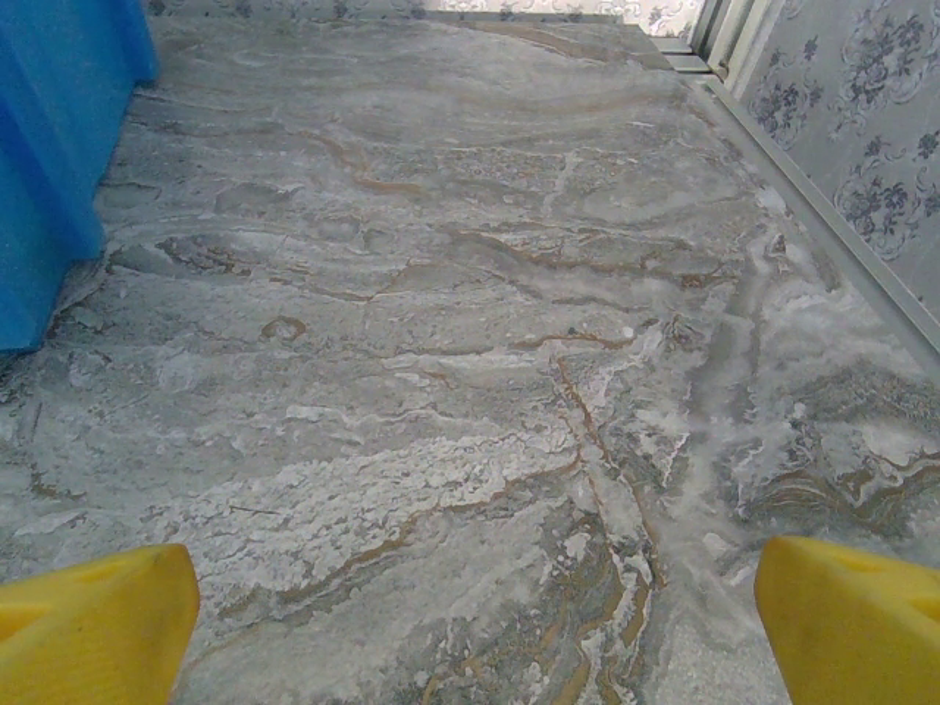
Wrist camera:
Q1. By how much, and which way, is the blue bin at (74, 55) off to the side of the gripper in centimeters?
A1. From here, 15.4 cm left.

Q2. Given the gripper's current pointing direction, how far ahead of the fingertips is the blue bin in centimeters?
A2. Roughly 17.9 cm ahead of the tips.

